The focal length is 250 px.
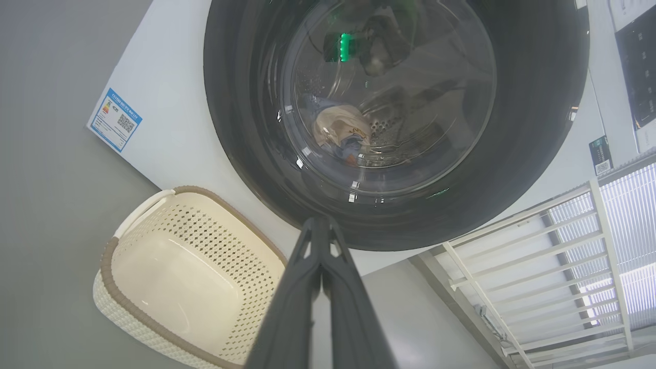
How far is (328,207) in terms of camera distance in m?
0.432

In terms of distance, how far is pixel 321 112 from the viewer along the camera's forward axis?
1.504ft

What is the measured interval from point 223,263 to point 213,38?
428 millimetres

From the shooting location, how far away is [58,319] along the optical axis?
31.6 centimetres

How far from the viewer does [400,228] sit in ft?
1.410

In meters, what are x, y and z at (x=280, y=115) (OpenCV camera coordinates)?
(-0.076, -0.127, 0.385)

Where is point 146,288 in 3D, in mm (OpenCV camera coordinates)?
(-322, 161, 427)

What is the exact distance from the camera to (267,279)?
21.07 inches

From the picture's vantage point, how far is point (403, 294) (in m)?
1.285

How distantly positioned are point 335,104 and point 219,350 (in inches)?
19.50

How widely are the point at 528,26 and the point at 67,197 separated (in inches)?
27.36

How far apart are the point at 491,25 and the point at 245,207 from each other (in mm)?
475

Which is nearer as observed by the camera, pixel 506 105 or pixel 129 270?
pixel 506 105

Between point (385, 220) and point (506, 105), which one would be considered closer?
point (506, 105)

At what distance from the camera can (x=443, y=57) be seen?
1.065 ft

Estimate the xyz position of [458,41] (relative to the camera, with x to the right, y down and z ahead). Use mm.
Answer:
(163, -196, 306)

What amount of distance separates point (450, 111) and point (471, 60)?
7.0 centimetres

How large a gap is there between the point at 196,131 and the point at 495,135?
1.530 feet

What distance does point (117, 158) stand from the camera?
1.603 feet

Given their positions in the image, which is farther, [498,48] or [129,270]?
[129,270]

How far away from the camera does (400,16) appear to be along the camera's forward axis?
1.031 feet
